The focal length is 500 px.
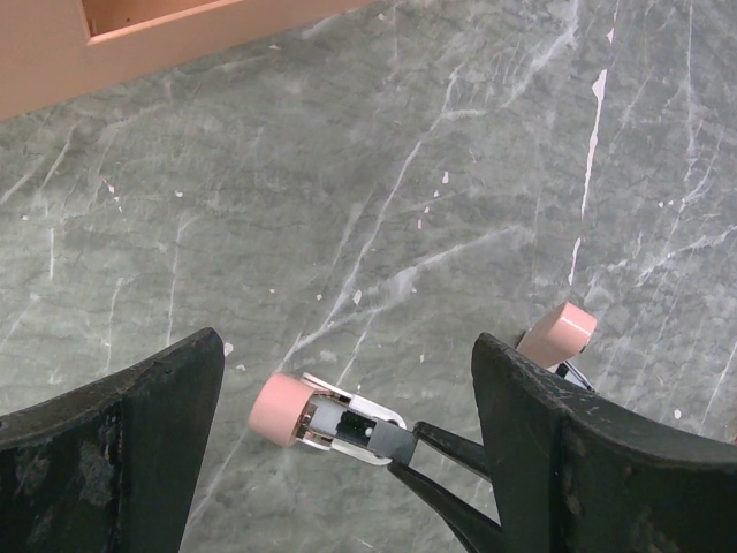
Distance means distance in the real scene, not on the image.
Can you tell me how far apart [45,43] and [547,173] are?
256 mm

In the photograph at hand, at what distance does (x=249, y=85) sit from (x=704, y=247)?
1.089 ft

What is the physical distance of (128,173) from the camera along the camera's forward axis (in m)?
0.209

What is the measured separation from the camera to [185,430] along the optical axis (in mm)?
117

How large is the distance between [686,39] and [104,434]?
1.424 feet

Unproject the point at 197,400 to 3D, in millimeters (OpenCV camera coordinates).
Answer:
(-44, 31, 126)

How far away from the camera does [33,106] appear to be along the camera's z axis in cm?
19.1

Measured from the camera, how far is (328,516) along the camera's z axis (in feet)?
0.791

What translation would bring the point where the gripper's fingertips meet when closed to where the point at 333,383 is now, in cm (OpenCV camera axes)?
(-1.0, 3.4, 9.4)

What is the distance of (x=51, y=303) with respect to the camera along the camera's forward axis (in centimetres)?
19.7

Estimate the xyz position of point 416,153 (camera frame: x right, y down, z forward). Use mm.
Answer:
(25, -65, 265)

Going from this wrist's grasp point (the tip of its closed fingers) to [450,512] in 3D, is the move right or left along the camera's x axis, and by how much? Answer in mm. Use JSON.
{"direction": "right", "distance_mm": 36}

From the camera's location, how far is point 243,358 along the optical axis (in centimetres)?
22.7

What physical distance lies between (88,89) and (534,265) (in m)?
0.243

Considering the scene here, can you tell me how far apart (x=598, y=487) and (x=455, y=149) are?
0.754ft

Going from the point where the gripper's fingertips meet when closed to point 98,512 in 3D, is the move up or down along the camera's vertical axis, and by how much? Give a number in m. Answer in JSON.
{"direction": "down", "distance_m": 0.020}

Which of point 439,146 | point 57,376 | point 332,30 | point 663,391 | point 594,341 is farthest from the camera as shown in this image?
point 663,391

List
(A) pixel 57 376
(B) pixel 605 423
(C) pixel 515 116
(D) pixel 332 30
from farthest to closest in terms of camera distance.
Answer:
(C) pixel 515 116, (D) pixel 332 30, (A) pixel 57 376, (B) pixel 605 423

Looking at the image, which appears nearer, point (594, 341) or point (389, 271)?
point (389, 271)

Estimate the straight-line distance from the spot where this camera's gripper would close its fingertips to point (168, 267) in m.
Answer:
0.106

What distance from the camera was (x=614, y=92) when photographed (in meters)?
0.325

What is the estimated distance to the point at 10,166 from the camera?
19.2 centimetres

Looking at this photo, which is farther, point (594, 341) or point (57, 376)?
point (594, 341)

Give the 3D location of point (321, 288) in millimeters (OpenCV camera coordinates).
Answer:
(-23, 6, 243)

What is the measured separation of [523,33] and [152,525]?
1.012ft

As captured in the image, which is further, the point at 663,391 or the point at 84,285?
the point at 663,391

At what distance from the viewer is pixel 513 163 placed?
0.953ft
